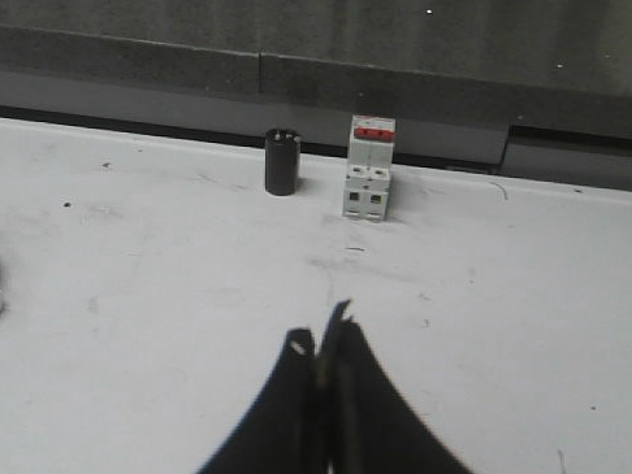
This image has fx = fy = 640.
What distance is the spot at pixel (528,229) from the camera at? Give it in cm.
Looking through the camera, the spot at pixel (528,229) is about 53.2 cm away.

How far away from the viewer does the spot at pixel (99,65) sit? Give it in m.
The spot at pixel (99,65) appears at a camera distance of 0.563 m.

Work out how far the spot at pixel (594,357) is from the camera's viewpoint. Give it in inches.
The spot at pixel (594,357) appears at a camera distance of 16.8 in.

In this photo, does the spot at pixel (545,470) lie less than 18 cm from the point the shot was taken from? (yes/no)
No.

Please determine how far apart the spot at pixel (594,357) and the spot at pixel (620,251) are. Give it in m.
Going straight from the spot at pixel (594,357) to the spot at pixel (620,251) covers 0.132 m.

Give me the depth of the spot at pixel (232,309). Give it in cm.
Along the camera's viewing axis, the spot at pixel (232,309) is 43.7 cm out.

